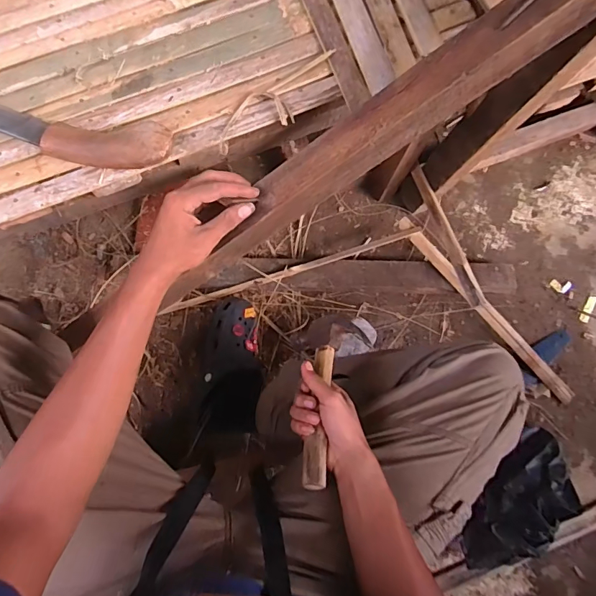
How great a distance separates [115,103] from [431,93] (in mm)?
337

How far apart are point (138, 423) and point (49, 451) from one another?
0.477m

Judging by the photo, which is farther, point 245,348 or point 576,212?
point 576,212

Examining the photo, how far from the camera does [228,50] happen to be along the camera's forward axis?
1.571 feet

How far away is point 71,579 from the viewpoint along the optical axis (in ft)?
1.438

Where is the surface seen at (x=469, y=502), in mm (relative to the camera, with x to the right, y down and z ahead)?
(200, 240, 533)

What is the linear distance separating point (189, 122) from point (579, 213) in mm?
849

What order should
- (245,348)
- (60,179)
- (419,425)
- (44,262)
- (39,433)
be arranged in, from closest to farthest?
(39,433), (60,179), (419,425), (245,348), (44,262)

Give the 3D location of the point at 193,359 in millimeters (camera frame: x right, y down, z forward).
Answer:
(-211, 122, 853)

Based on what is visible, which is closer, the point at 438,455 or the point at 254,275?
the point at 438,455

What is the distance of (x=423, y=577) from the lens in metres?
0.444

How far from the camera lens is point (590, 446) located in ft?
2.734

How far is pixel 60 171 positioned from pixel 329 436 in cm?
42.9

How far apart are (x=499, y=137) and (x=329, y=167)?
1.067ft

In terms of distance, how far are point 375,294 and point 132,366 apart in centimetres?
58.3

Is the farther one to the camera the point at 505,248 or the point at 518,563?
the point at 505,248

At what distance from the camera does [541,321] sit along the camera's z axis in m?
0.880

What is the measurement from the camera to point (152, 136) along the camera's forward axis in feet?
1.374

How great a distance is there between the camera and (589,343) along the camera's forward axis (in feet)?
2.847

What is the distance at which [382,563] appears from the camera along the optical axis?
45.5cm

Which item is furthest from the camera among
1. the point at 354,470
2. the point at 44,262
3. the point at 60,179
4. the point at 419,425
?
the point at 44,262

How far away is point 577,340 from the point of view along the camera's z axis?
34.35 inches

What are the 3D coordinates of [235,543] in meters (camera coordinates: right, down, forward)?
(-0.069, 0.263, 0.472)
